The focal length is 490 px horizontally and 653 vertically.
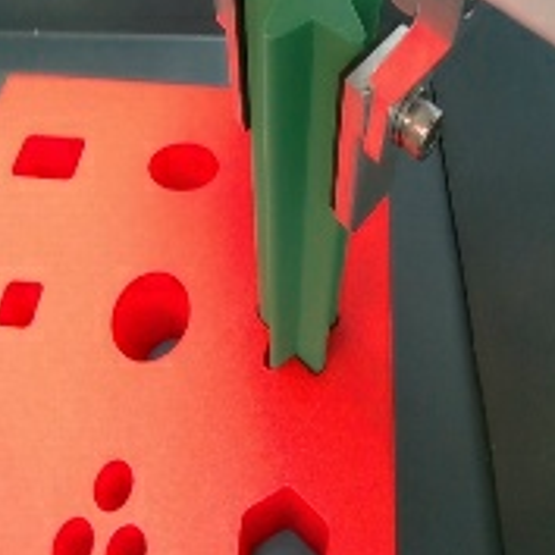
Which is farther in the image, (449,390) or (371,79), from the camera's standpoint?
(449,390)

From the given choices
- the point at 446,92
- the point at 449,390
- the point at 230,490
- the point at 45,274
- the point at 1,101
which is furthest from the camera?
the point at 446,92

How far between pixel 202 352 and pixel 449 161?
190 millimetres

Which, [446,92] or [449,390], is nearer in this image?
[449,390]

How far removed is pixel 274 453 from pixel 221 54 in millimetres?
256

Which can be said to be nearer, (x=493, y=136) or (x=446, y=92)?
(x=493, y=136)

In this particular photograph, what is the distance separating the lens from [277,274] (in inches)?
6.62

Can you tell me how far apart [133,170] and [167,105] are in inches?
1.59

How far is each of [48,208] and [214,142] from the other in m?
0.089

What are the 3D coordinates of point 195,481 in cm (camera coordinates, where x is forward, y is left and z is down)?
(19.0, 3.1, 5.8)

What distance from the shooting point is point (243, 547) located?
19.0 cm

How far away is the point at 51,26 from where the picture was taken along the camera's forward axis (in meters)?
0.381

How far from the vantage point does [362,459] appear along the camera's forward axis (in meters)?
0.192

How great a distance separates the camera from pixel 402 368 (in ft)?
0.855

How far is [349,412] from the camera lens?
0.200m

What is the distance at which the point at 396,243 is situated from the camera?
0.965 feet

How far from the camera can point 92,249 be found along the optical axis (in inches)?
9.33

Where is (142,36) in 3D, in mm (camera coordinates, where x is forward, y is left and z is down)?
(381, 107, -144)

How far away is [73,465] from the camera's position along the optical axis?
19.4 centimetres

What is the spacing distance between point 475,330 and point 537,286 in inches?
1.42

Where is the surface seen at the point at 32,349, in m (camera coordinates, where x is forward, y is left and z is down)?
(0.216, 0.107, 0.023)

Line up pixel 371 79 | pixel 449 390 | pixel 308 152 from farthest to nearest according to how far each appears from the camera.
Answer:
1. pixel 449 390
2. pixel 308 152
3. pixel 371 79

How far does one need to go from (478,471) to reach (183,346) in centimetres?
14.7
